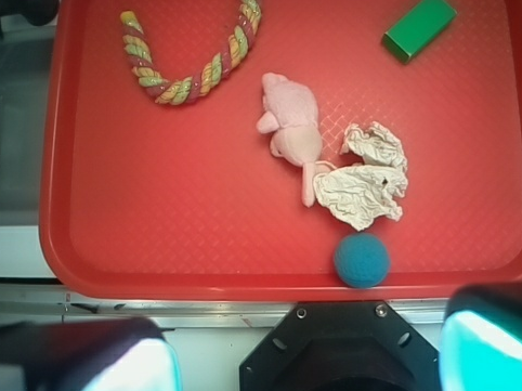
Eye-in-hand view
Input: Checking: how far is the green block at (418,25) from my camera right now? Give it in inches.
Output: Depth: 11.7 inches.
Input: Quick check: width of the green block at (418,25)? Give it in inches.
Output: Around 1.2 inches across.
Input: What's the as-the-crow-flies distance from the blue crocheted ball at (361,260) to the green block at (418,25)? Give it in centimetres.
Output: Looks like 20.3 centimetres.
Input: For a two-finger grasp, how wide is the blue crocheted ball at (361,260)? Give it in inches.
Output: Just about 1.6 inches.
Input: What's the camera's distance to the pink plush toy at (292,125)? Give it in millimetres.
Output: Depth: 273 millimetres.
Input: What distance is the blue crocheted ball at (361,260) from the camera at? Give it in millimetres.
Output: The depth is 260 millimetres.
